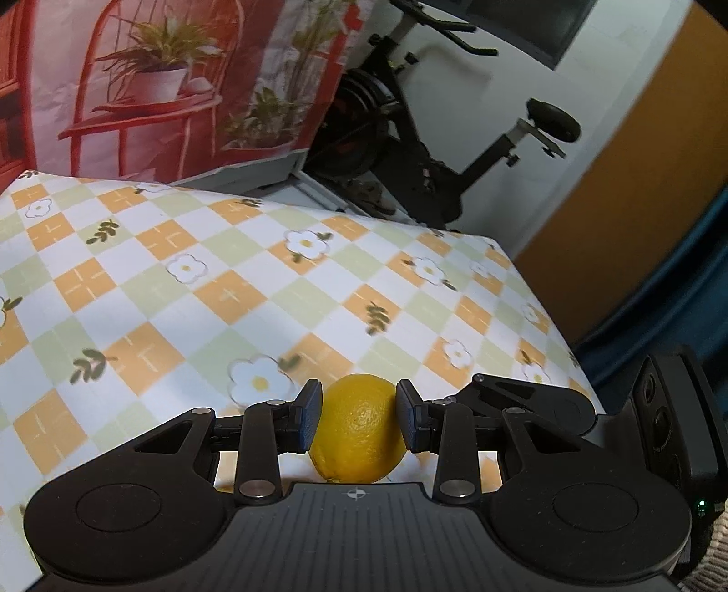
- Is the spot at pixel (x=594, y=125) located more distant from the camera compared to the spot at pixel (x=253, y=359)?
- Yes
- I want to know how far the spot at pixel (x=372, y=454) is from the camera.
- 5.6 inches
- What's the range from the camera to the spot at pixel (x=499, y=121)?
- 45.5 inches
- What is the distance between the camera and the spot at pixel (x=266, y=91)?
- 33.5 inches
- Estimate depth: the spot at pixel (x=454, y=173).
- 44.3 inches
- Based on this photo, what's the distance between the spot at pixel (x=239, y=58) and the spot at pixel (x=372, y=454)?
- 37.5 inches
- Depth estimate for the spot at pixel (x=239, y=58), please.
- 26.7 inches
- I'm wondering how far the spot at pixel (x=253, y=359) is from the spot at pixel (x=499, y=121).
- 53.7 inches
